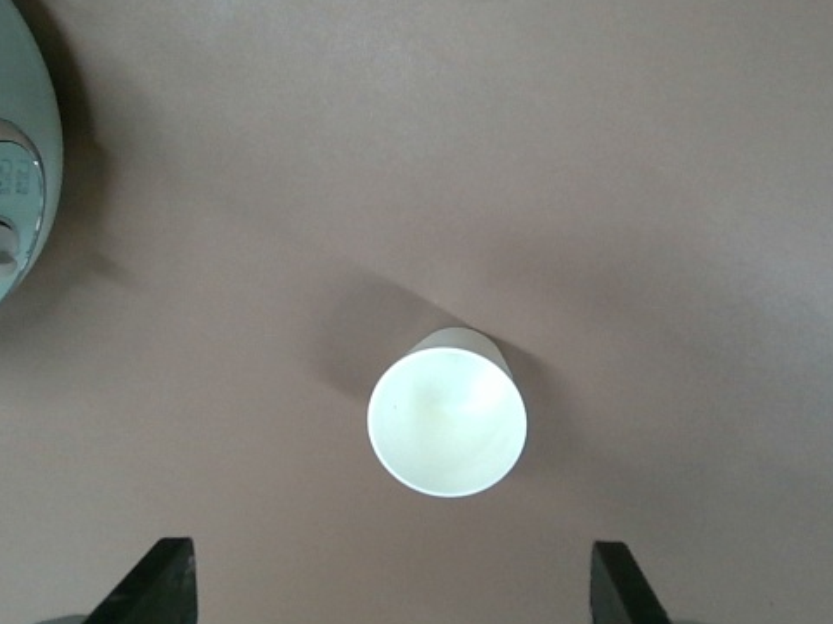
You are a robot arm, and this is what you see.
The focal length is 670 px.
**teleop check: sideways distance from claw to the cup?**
0.026 m right

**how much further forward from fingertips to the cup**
0.174 m

